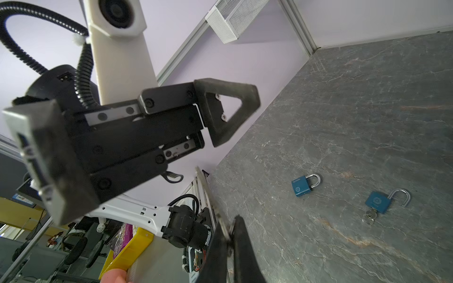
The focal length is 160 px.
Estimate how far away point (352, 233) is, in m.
0.266
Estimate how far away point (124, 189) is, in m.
0.116
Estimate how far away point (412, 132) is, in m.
0.284
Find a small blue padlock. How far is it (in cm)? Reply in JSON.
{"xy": [301, 187], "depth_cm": 36.1}
